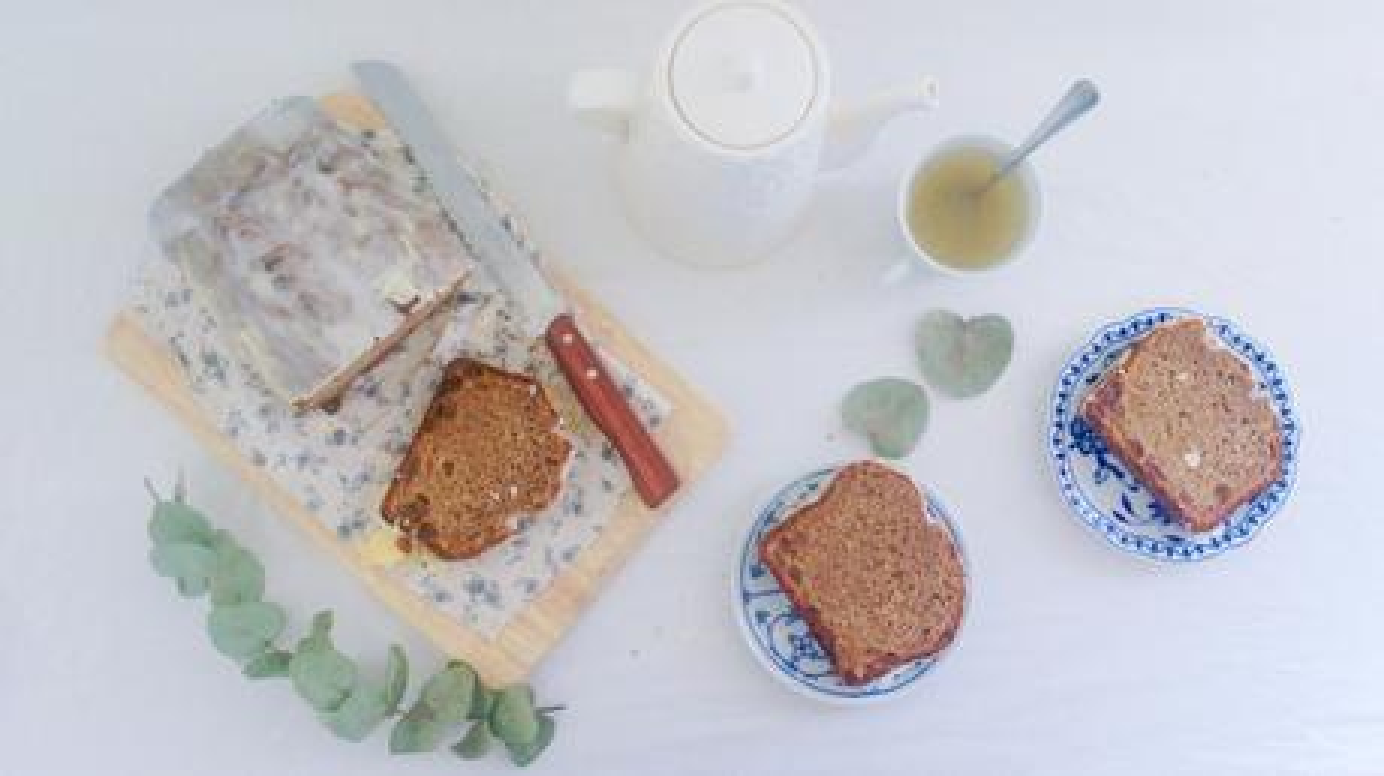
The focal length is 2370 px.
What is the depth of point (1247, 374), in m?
1.45
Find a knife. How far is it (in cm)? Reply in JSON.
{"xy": [519, 278], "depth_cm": 142.3}
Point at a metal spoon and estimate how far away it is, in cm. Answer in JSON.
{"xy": [1048, 127], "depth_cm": 137.6}
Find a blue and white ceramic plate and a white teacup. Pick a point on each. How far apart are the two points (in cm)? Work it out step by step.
Blue and white ceramic plate: pixel (1111, 476), depth ≈ 146.2 cm
White teacup: pixel (928, 166), depth ≈ 143.8 cm
Difference across the image ≈ 22.2 cm
Depth difference = 146.2 - 143.8 = 2.4 cm
Straight-line distance = √(difference across the image² + depth difference²) = √(22.2² + 2.4²) = 22.3 cm
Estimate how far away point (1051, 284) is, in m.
1.48
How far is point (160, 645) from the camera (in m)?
1.42
